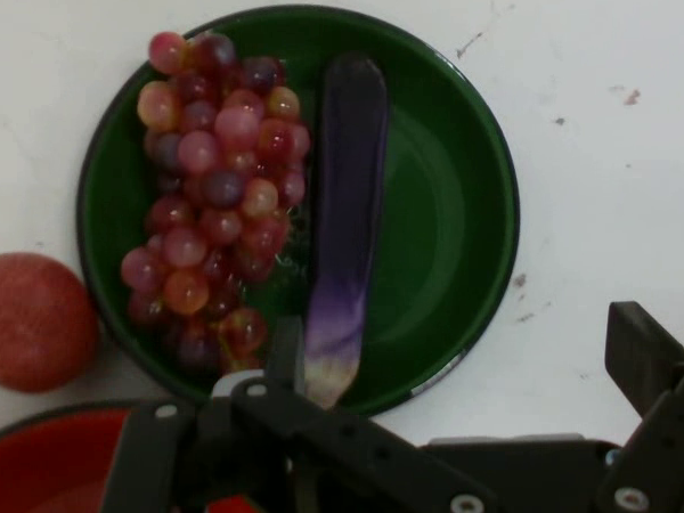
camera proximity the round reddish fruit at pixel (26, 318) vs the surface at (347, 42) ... The round reddish fruit at pixel (26, 318).
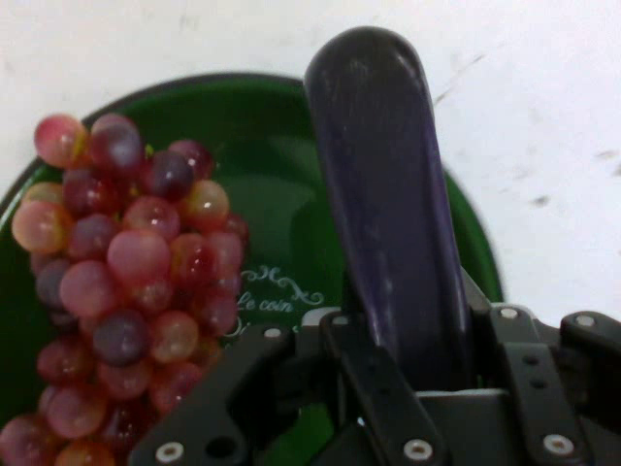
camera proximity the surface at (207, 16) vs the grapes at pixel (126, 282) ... The grapes at pixel (126, 282).
